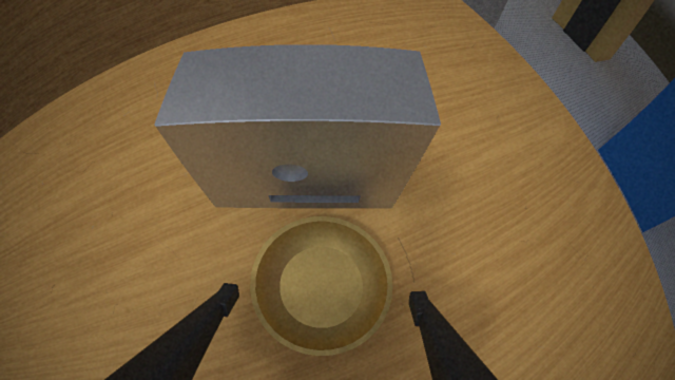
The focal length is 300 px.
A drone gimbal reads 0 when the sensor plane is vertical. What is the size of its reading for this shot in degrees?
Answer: 65
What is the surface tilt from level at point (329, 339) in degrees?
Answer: 45
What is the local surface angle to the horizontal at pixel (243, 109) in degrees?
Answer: 0
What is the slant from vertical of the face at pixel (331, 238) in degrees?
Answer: 50
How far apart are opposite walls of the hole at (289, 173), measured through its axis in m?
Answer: 0.018
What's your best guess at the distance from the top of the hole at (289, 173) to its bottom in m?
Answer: 0.004
